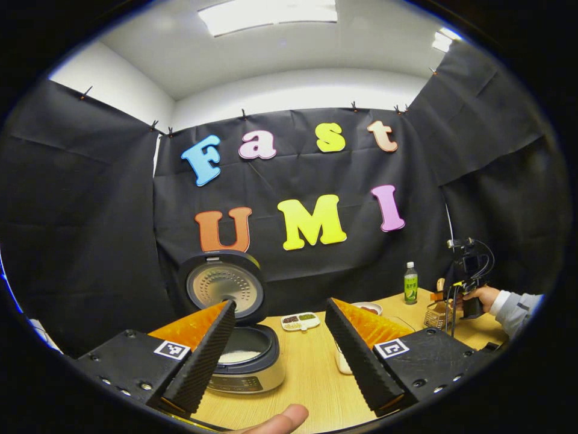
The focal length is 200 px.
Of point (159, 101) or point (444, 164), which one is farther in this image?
point (159, 101)

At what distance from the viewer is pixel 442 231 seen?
0.830m

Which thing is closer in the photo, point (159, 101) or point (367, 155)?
point (367, 155)

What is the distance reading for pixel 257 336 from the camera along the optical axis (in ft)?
1.271

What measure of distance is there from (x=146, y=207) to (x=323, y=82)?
1681 millimetres

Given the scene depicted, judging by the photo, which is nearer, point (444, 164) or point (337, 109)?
point (444, 164)

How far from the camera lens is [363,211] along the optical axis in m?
0.937

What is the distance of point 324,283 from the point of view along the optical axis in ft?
2.881

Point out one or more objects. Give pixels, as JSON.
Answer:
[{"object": "rice cooker", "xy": [241, 358]}]

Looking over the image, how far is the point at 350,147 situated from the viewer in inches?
40.62

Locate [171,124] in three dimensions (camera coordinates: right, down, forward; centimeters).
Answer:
(-113.7, -102.5, 141.1)

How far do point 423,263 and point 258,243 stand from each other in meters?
0.900

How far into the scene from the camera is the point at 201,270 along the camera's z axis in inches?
15.79

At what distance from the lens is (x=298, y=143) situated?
1.030 meters

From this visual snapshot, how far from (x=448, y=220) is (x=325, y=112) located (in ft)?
3.548

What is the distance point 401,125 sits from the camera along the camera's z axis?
3.253 ft

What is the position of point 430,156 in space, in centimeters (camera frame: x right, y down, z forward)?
(88.8, -42.8, 90.7)

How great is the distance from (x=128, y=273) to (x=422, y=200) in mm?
1602
